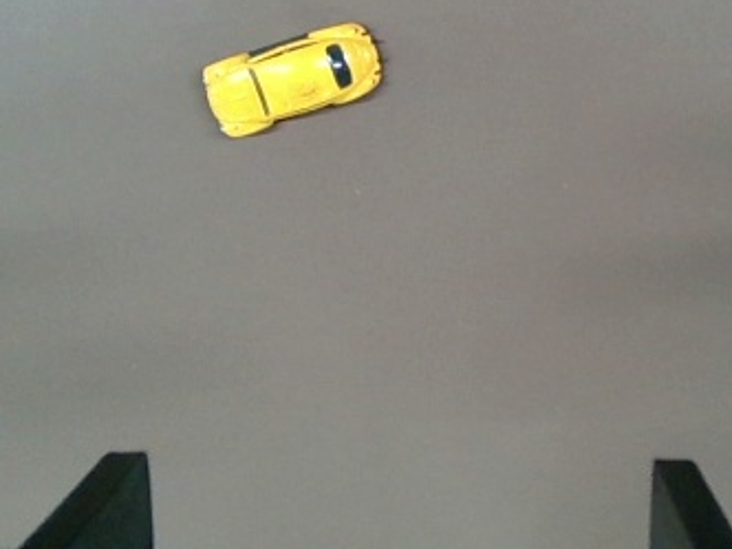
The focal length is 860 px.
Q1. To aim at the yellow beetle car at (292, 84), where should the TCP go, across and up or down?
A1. Left: 3.4 in, then up: 2.7 in.

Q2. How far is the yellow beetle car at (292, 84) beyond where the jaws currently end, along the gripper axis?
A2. 13.5 in.

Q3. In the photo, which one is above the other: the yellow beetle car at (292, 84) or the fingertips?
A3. The yellow beetle car at (292, 84).

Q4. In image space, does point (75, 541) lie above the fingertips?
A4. No.

